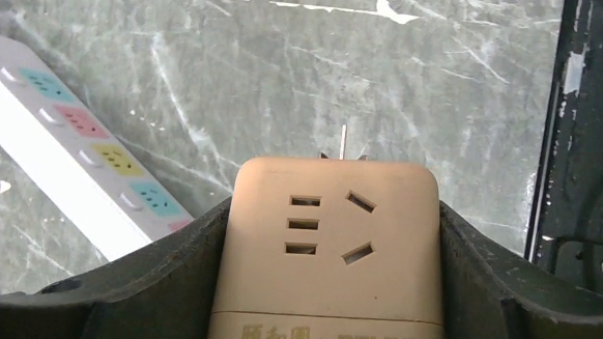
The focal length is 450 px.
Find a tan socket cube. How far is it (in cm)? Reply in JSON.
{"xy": [324, 287], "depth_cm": 11.0}
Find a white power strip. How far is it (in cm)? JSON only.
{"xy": [74, 125], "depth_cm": 32.4}
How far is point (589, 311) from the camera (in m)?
0.06
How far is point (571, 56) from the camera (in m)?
0.32
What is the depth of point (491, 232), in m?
0.33
